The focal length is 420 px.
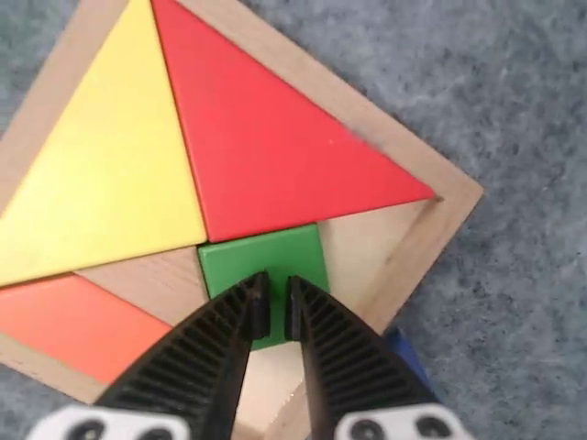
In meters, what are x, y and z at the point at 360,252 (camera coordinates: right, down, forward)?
(0.023, 0.012, 0.131)

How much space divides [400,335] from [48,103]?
0.122 metres

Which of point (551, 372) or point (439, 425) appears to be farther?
point (551, 372)

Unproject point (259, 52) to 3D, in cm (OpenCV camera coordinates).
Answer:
(-0.8, -4.2, 10.8)

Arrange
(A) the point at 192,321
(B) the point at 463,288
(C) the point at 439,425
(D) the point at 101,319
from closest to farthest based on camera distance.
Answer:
(C) the point at 439,425 < (A) the point at 192,321 < (D) the point at 101,319 < (B) the point at 463,288

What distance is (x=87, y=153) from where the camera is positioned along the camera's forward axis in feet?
0.361

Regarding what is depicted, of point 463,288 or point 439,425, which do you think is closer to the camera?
point 439,425

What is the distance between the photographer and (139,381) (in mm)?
83

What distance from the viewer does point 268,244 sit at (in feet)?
0.399

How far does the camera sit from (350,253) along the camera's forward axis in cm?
13.1

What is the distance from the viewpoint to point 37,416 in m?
0.131

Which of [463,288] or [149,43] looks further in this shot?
[463,288]

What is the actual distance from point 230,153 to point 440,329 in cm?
9.2

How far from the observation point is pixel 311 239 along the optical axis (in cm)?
12.2

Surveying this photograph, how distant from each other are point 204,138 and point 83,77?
3.3cm

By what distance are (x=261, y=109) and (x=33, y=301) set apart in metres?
0.083

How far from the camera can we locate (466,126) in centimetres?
12.8

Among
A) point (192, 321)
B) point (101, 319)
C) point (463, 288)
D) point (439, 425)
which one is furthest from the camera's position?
point (463, 288)

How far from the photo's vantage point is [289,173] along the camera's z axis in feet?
0.376

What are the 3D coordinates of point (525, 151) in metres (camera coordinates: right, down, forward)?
(0.074, -0.020, 0.132)

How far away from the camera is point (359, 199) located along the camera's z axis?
117mm

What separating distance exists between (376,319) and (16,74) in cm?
12.4

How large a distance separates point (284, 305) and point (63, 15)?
3.95 inches
